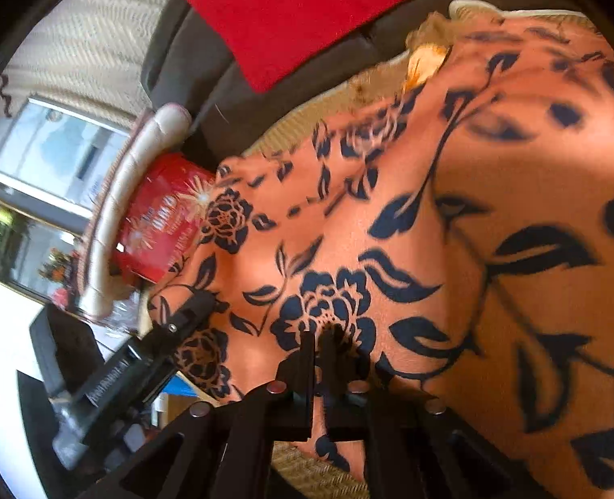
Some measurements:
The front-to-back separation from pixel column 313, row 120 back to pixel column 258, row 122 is 20.1 cm.
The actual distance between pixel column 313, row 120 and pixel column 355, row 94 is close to 7.3 cm.
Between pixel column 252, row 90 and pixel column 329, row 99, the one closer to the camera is pixel column 329, row 99.
